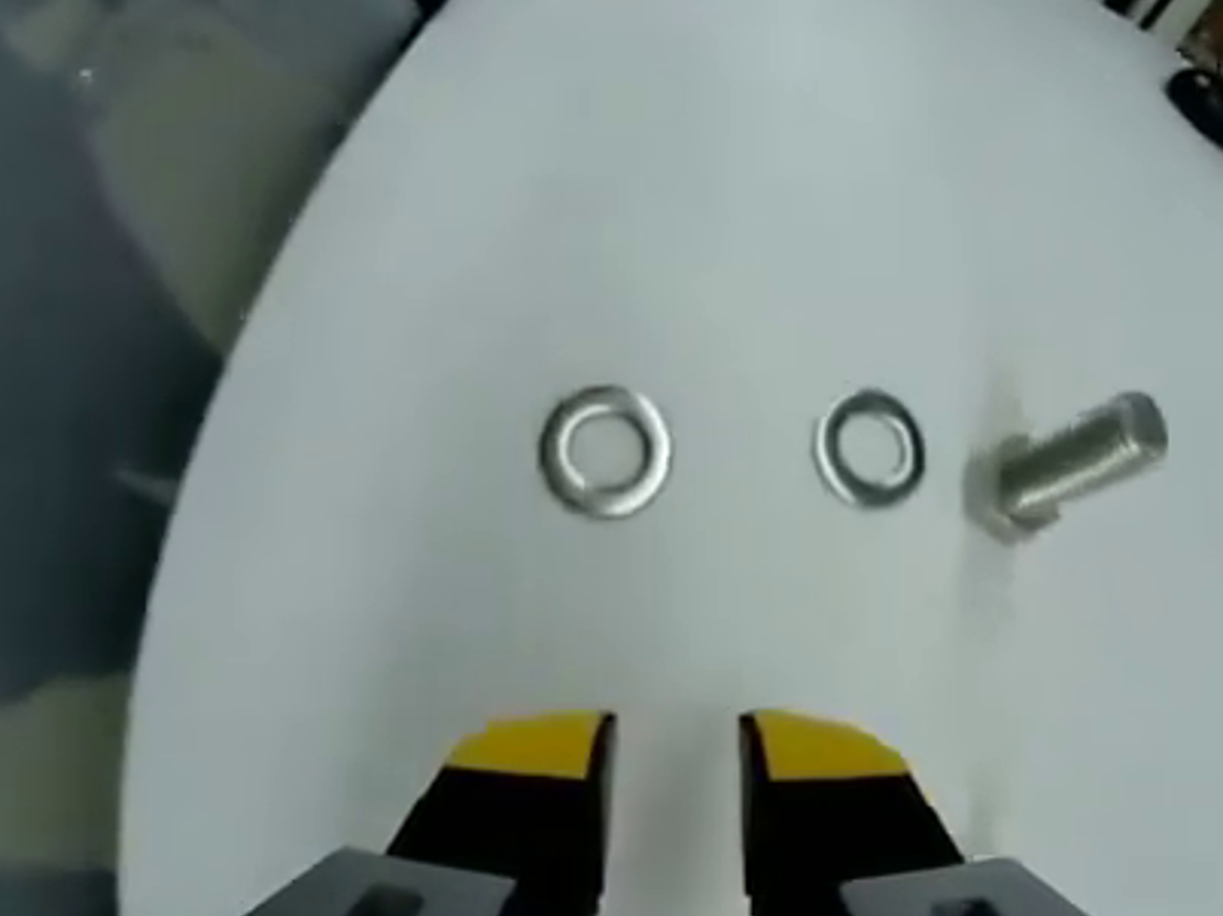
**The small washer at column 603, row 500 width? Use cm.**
Close to 3.5 cm.

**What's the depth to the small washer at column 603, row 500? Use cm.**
It's 17.0 cm away.

